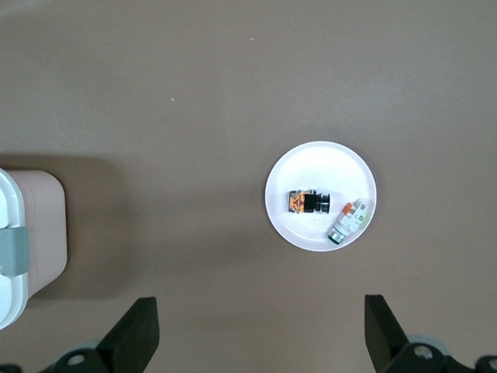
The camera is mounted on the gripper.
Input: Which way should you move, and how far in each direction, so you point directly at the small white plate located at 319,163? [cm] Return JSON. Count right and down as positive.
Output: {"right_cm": 7.5, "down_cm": -2.8}
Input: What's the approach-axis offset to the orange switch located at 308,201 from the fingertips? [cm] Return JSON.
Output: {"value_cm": 40.7}
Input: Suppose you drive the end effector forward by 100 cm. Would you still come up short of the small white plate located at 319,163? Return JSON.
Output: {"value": false}
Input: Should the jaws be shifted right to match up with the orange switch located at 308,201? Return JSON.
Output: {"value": true}
